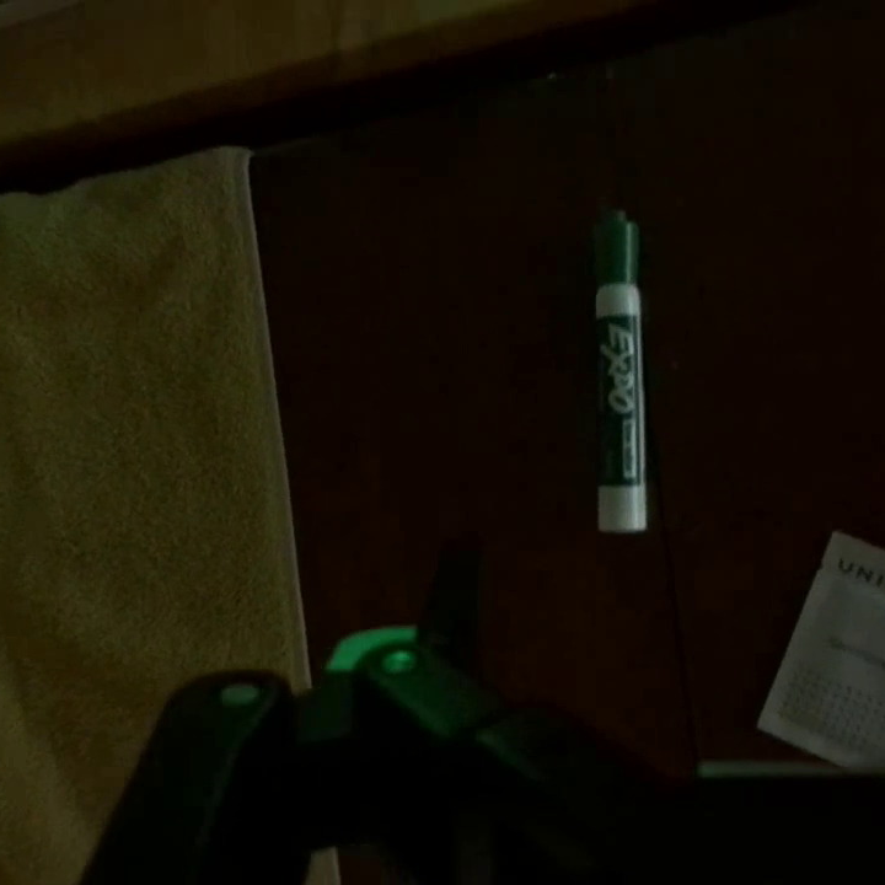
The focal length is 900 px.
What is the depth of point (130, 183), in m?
0.415
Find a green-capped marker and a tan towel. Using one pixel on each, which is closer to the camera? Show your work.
Green-capped marker: at (621, 387), depth: about 34.8 cm
Tan towel: at (53, 432), depth: about 43.6 cm
Comparison: 34.8 < 43.6
Closer to the camera: green-capped marker
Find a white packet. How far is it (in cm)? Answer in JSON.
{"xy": [864, 664], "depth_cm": 33.0}
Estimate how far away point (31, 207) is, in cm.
43.2
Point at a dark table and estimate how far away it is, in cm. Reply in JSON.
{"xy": [459, 406], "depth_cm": 38.3}
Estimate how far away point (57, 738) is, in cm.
43.8
